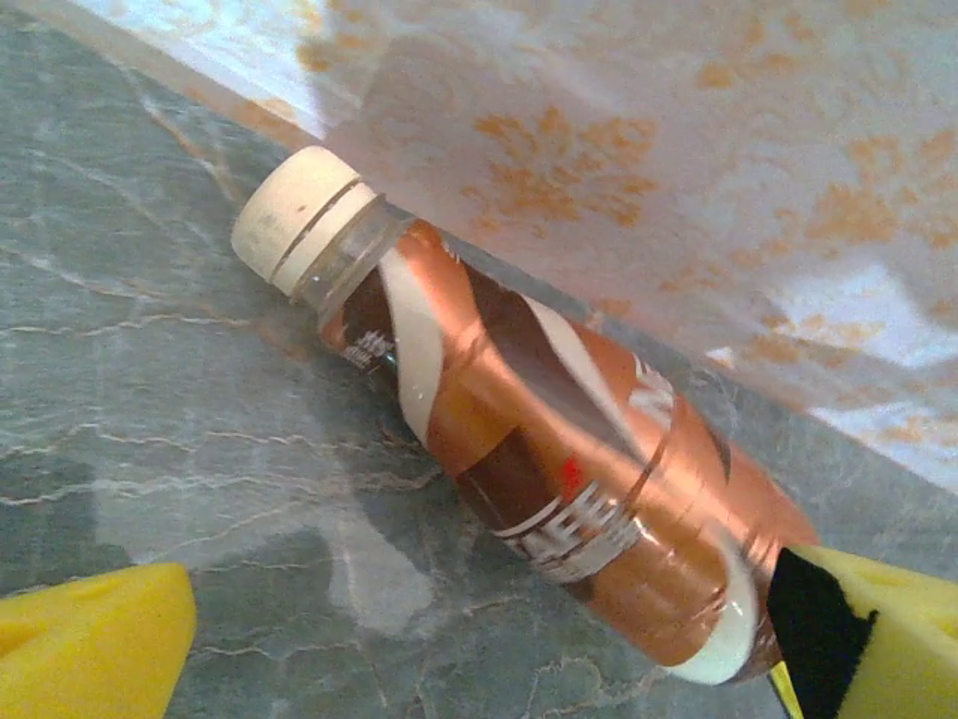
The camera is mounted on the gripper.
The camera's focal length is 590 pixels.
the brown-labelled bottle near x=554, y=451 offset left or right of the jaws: right: 1.6 cm
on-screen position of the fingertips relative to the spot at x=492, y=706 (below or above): above
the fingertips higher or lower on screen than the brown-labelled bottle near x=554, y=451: lower
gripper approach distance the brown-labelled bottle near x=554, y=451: 3.6 cm
